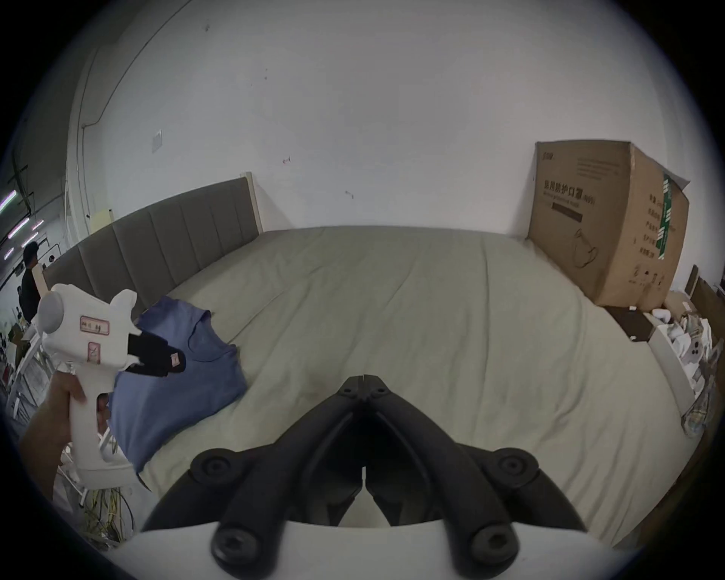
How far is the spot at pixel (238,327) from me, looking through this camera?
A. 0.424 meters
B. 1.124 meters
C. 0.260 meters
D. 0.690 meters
A. 0.424 meters
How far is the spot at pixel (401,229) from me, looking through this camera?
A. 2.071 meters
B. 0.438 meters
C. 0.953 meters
C. 0.953 meters
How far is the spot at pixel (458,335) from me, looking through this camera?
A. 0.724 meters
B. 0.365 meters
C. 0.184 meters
B. 0.365 meters
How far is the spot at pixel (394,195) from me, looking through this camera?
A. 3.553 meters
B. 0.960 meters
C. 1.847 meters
B. 0.960 meters
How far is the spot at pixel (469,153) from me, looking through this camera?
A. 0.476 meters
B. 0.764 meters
B. 0.764 meters
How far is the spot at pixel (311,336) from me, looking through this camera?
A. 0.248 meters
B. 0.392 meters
B. 0.392 meters
